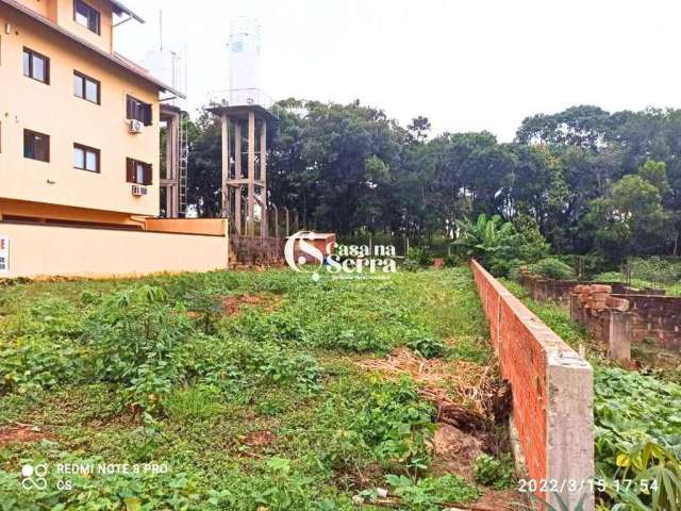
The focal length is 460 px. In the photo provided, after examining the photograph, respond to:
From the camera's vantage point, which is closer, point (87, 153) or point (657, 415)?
point (657, 415)

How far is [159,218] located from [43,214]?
4734 millimetres

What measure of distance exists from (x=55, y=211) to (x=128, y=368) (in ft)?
37.5

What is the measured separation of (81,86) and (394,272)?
461 inches

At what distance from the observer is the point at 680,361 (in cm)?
602

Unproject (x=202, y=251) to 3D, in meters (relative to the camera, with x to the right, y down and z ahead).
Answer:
(-4.41, -0.12, 14.77)

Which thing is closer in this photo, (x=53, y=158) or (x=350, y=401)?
(x=350, y=401)

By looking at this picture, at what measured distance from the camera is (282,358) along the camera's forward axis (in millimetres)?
4652

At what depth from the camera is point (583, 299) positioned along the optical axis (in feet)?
23.6

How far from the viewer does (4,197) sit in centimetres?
1120

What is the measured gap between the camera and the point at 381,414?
3.36 metres

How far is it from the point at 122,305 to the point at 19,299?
379 cm

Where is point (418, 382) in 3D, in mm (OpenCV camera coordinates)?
(737, 1198, 4352)

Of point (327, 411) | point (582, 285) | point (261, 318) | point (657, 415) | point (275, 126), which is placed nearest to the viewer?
point (657, 415)

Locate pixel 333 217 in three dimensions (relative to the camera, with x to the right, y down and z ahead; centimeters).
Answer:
(-43, -232, 2838)

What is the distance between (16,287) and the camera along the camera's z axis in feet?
26.8

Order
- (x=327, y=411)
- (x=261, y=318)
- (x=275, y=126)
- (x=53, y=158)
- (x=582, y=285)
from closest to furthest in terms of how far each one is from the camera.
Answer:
(x=327, y=411) < (x=261, y=318) < (x=582, y=285) < (x=53, y=158) < (x=275, y=126)

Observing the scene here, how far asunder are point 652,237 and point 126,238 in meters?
22.8

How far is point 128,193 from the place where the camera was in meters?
15.4

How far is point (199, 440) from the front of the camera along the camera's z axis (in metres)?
3.10

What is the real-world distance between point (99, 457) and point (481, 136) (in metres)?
25.8

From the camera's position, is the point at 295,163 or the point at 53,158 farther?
the point at 295,163

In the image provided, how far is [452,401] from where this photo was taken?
3832 mm
